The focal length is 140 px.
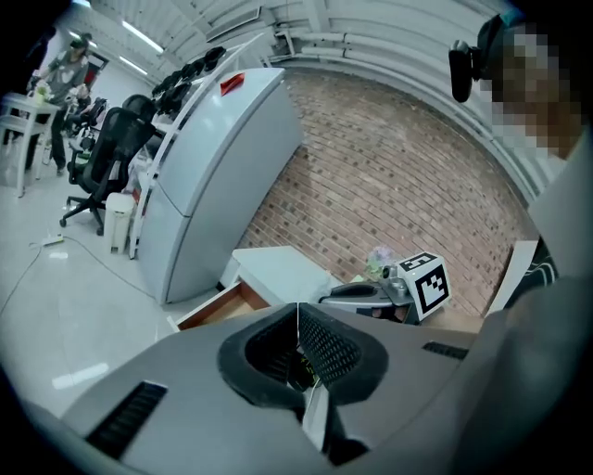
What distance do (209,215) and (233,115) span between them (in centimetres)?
52.9

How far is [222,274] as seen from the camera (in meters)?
1.19

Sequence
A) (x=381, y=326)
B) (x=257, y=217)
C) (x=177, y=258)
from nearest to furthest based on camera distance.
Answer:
(x=381, y=326) < (x=177, y=258) < (x=257, y=217)

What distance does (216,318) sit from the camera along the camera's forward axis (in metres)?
0.47

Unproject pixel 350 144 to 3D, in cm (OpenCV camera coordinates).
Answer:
(42.6, -74.3, 96.3)

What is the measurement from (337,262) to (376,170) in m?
0.75

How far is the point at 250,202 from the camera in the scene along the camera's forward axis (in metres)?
0.96

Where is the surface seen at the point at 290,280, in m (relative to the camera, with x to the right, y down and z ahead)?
(-0.028, 0.176, 0.549)

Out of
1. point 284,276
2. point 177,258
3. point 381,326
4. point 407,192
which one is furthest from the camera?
point 407,192

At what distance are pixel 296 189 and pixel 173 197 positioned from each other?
826 millimetres

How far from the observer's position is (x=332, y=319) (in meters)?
0.08

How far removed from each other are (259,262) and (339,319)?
1.579ft

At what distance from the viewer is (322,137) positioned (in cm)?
102.4

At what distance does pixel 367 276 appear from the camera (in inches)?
35.93

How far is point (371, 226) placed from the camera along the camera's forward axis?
91.9cm

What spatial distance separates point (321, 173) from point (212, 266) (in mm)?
1120

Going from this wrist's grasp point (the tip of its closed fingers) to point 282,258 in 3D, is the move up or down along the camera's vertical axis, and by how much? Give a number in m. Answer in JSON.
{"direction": "down", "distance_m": 0.059}

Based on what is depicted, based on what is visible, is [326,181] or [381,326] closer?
[381,326]

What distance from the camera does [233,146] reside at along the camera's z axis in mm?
566

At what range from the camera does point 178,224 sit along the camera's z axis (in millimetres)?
567

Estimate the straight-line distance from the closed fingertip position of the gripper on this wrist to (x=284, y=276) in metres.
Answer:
0.46

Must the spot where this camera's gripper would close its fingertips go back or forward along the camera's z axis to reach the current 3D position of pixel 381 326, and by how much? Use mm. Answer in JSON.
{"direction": "back", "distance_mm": 42}

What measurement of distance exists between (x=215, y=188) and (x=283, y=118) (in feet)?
1.86

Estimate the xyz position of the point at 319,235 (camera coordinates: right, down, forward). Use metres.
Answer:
(0.160, -0.013, 1.018)

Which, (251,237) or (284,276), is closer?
(284,276)

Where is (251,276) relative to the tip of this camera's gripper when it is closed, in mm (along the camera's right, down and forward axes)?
(-179, 96, 389)
